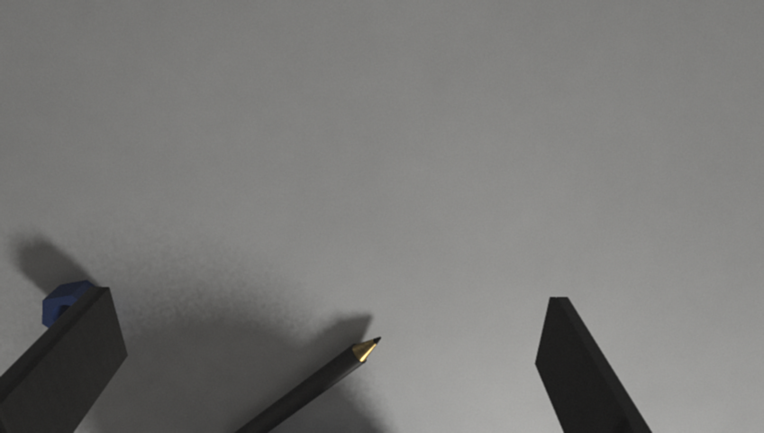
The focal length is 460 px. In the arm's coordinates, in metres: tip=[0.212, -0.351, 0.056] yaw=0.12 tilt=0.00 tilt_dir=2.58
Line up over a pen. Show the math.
Pen: at (311, 388)
Where the gripper would land: (347, 223)
Offset right in the image ≈ -0.015 m
Offset up in the image ≈ -0.071 m
Image right, in the arm's axes = (cos(yaw), sin(yaw)) = (cos(0.12), sin(0.12)) = (0.993, 0.120)
Image up, in the arm's axes = (-sin(yaw), cos(yaw)) = (-0.120, 0.993)
Move = offset right × image right + offset up × image up = -0.015 × (0.993, 0.120) + (-0.071) × (-0.120, 0.993) = (-0.006, -0.072) m
Goal = tip + move = (0.212, -0.351) + (-0.006, -0.072) = (0.206, -0.423) m
Distance to move = √((-0.006)² + (-0.072)²) = 0.072 m
Lined up before the move (within 0.02 m)? 0.072 ≥ 0.02, so no
